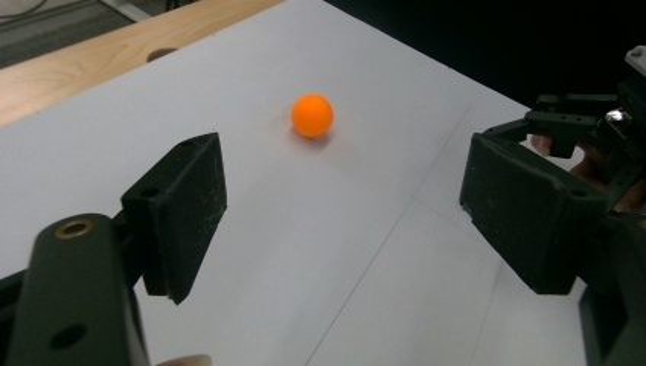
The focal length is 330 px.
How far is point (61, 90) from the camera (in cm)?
33.2
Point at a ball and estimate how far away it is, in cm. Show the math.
Location: (313, 115)
Edge pixels: (307, 137), (317, 94)
Apparent size = √((317 - 307)² + (137 - 94)²) = 44 px
Physical size ≈ 4.0 cm
Distance from the camera = focal length · physical size / apparent size = 330 · 4.0 / 44 = 30.0 cm
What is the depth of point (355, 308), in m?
0.23
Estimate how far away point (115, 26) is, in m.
1.52
